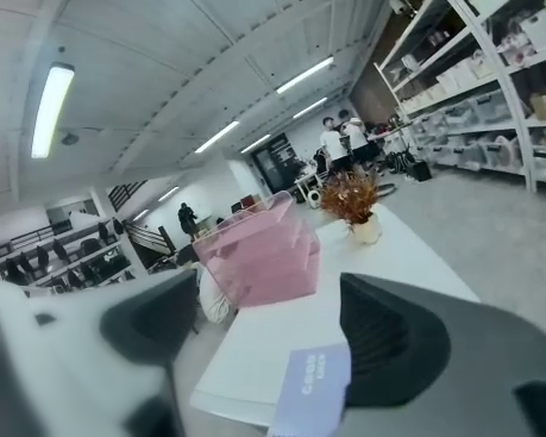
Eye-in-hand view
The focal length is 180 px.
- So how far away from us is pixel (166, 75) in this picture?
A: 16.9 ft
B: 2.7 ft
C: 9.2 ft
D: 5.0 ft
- D: 5.0 ft
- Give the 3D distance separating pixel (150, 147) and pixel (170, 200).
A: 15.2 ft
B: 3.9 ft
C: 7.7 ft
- C: 7.7 ft
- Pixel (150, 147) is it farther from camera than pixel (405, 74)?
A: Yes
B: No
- A: Yes
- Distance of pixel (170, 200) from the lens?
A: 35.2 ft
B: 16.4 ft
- B: 16.4 ft
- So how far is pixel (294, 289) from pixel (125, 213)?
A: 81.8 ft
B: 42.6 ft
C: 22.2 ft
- C: 22.2 ft
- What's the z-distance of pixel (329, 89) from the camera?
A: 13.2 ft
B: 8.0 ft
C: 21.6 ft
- A: 13.2 ft
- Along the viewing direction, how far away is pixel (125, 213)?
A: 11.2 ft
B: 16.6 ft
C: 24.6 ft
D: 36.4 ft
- B: 16.6 ft
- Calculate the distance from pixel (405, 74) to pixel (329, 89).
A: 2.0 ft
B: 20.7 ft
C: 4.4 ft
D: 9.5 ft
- D: 9.5 ft
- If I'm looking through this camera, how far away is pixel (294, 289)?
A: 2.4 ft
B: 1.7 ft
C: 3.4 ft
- B: 1.7 ft
